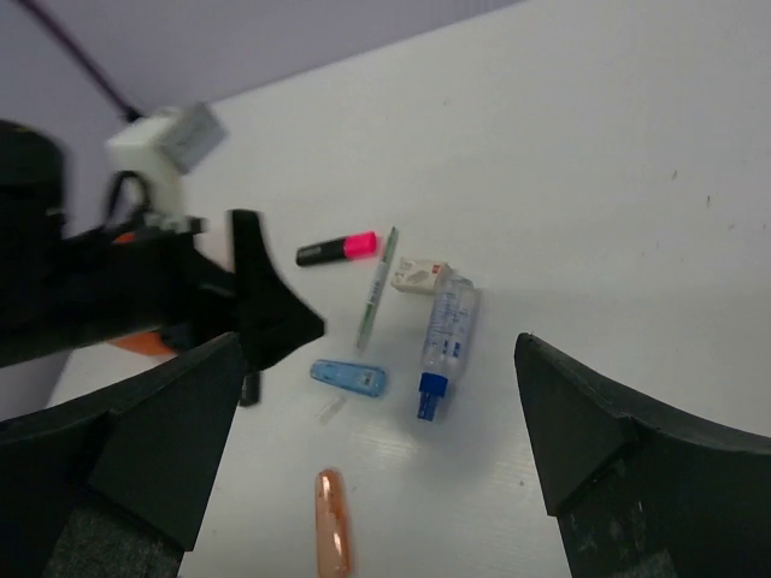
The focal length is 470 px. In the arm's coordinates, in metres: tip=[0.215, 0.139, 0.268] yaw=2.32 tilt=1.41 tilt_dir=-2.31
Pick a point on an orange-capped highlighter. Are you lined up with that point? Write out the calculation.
Orange-capped highlighter: at (333, 541)
Where the gripper would land, going straight down: (560, 464)
Gap right in the image: about -0.187 m
Gap up in the image: about -0.049 m
Image right, in the arm's axes = (cos(yaw), sin(yaw)) = (cos(2.32), sin(2.32)) = (-0.681, 0.732)
Image up, in the arm's axes = (-sin(yaw), cos(yaw)) = (-0.732, -0.681)
Move = gap right * image right + gap up * image up = -0.187 * (-0.681, 0.732) + (-0.049) * (-0.732, -0.681) = (0.163, -0.104) m
Goal = tip + move = (0.215, 0.139) + (0.163, -0.104) = (0.378, 0.035) m
Length of the move = sqrt(0.163^2 + (-0.104)^2) = 0.193 m
Lined up (within 0.02 m)? 0.193 >= 0.02, so no
